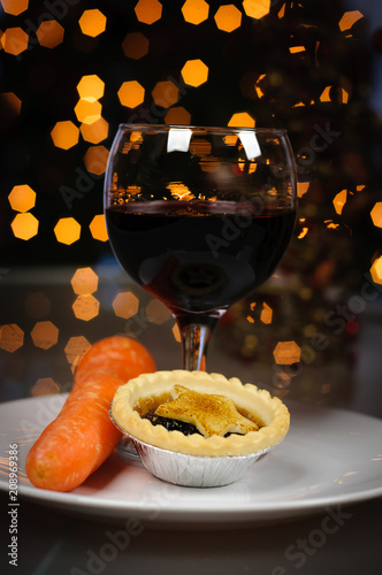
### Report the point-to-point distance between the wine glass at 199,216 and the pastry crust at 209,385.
82 millimetres.

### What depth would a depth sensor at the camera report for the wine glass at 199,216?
454 millimetres.

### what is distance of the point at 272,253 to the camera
479 millimetres.

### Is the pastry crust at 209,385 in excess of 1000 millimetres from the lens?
No.

